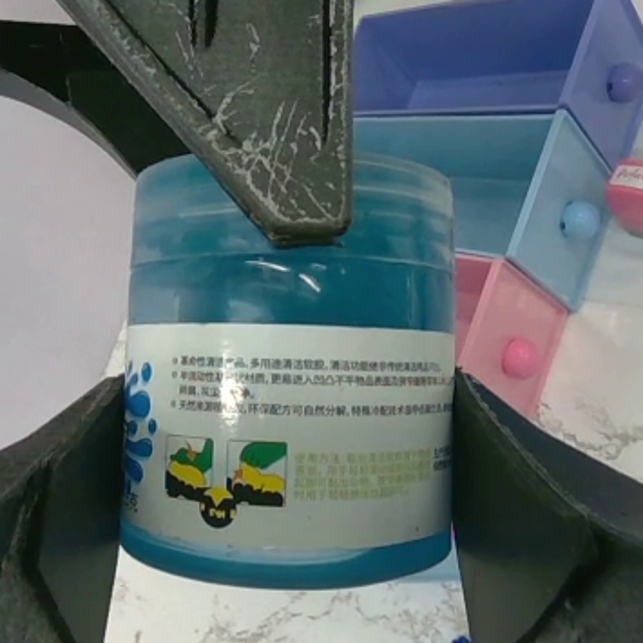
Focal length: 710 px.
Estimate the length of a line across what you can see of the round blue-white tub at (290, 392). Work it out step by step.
Actual size ~ 5.8 cm
Opposite edges: (125, 368), (453, 372)
Size in pixels = sqrt((453 - 125)**2 + (372 - 368)**2) = 328 px
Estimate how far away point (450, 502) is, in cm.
12.6
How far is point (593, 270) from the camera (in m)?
0.370
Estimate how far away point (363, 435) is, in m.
0.112
